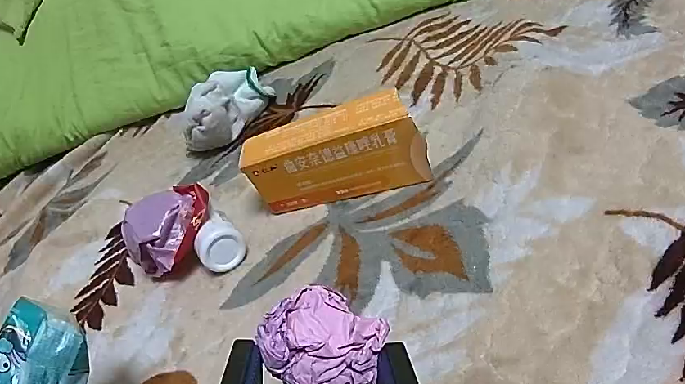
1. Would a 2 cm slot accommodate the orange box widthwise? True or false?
False
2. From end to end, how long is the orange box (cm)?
10
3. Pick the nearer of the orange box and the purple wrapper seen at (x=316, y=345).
purple wrapper
